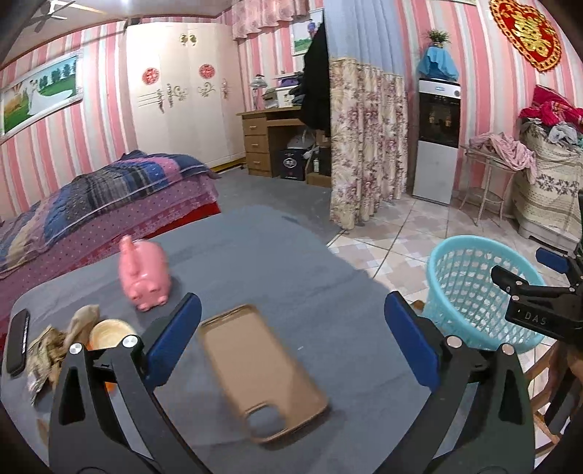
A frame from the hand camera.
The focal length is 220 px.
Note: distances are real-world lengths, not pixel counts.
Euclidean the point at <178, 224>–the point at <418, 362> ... 127.2 cm.
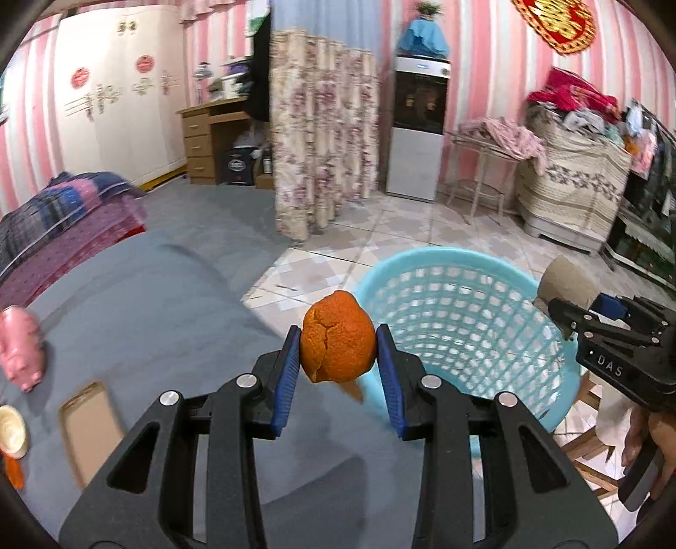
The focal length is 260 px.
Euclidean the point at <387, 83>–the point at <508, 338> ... 193.0 cm.
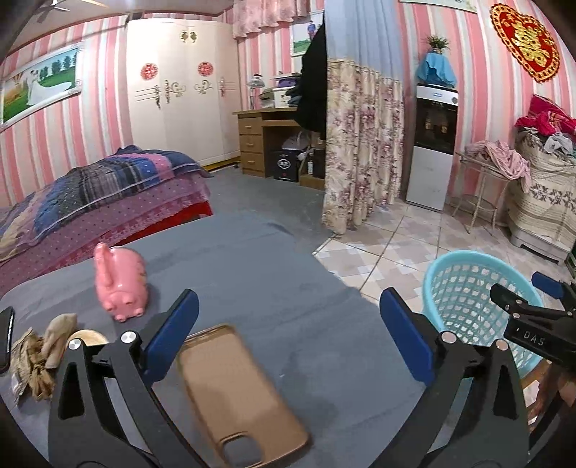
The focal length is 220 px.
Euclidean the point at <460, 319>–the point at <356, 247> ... 86.2 cm.
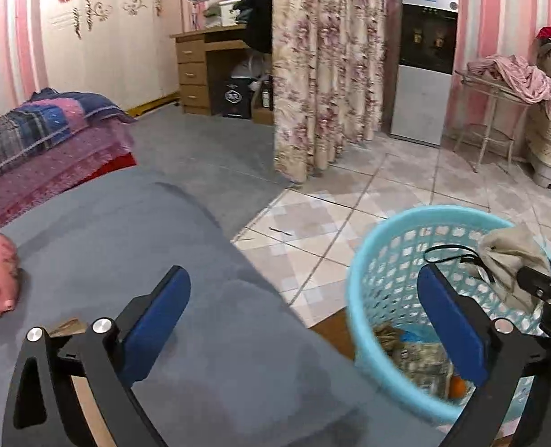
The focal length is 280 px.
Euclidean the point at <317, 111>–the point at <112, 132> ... 88.8 cm.
